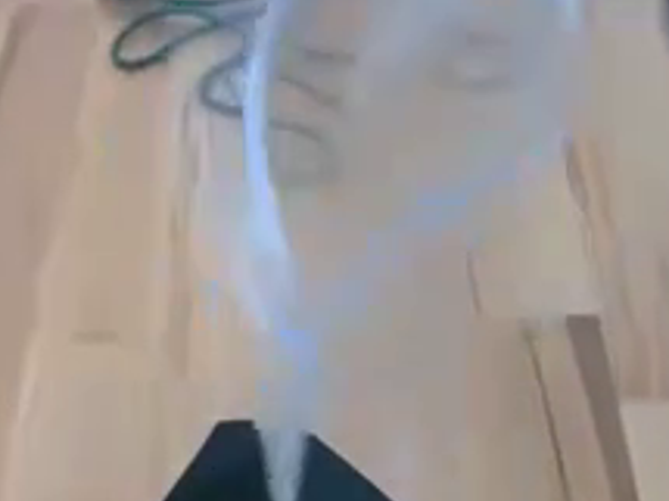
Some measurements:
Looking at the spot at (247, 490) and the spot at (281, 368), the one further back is the spot at (281, 368).
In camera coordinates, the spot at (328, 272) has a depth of 33 cm.
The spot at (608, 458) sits 28 cm from the camera.
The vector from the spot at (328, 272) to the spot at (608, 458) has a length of 10 cm.
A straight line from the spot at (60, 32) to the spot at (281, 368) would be 21 cm long.
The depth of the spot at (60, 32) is 44 cm.
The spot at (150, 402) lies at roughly 30 cm from the camera.
